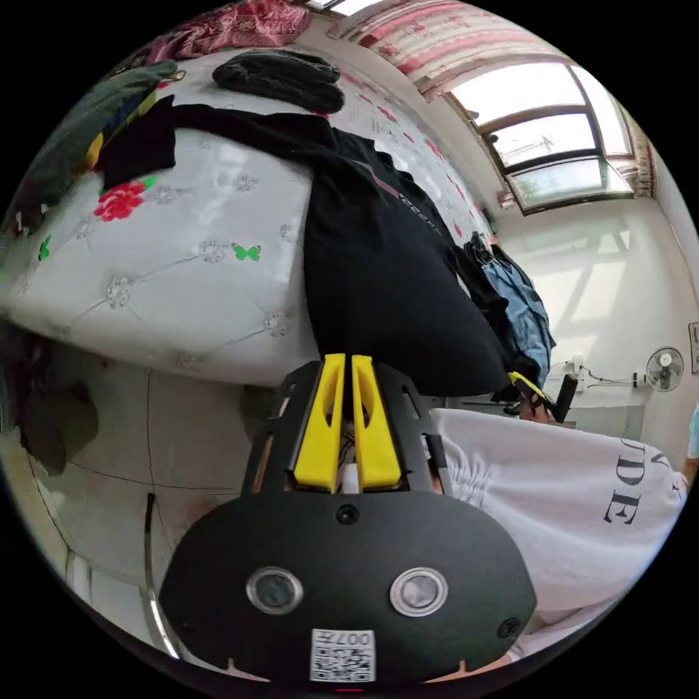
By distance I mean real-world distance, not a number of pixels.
the point at column 472, row 204–the point at column 502, row 279 distance ... 164 cm
the point at column 349, row 188 z distance from camera ... 45 cm
camera depth of the point at column 177, row 356 ... 26 cm
larger camera distance the point at column 472, row 204 or the point at column 483, row 262 ... the point at column 472, row 204
dist the point at column 518, row 231 to the point at column 488, row 269 ... 250 cm
